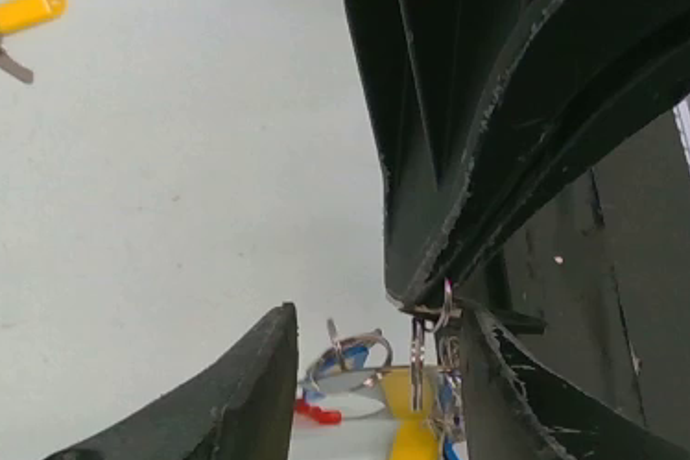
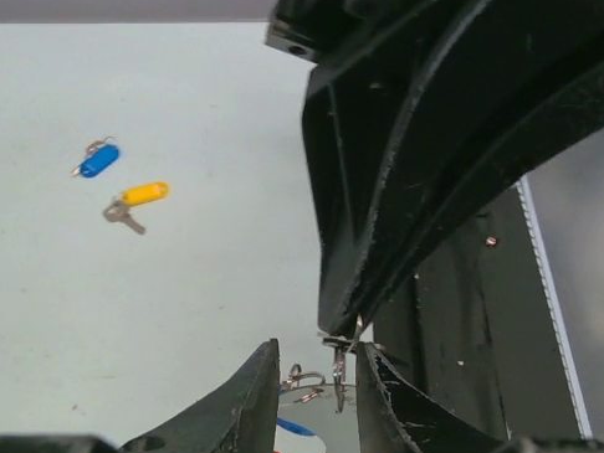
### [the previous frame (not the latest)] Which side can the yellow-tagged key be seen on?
Left.

